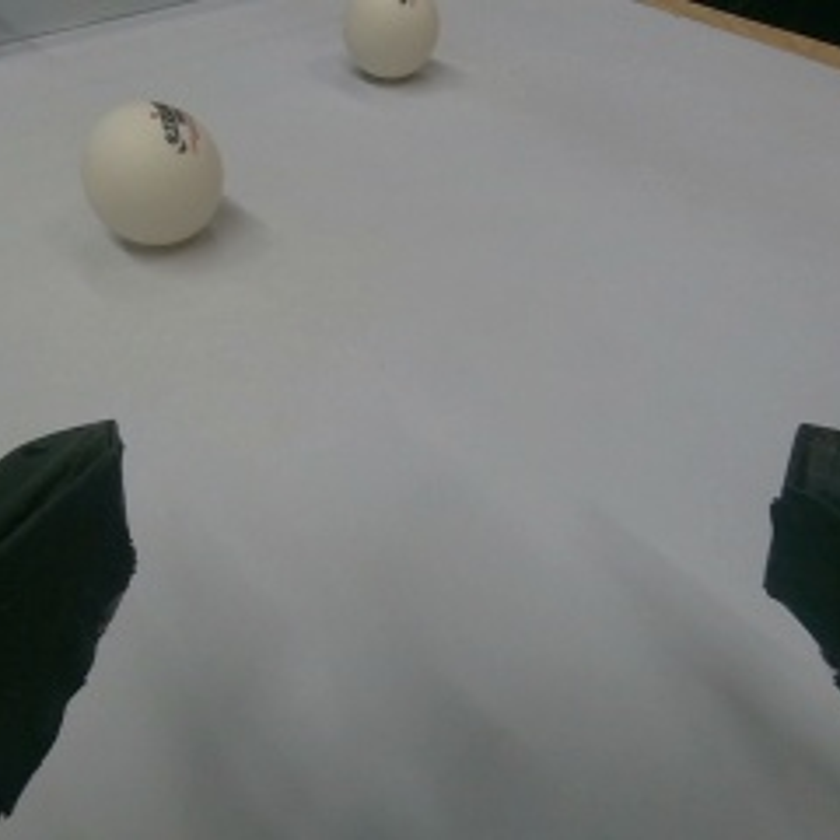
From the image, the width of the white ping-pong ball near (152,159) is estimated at 1.5 inches.
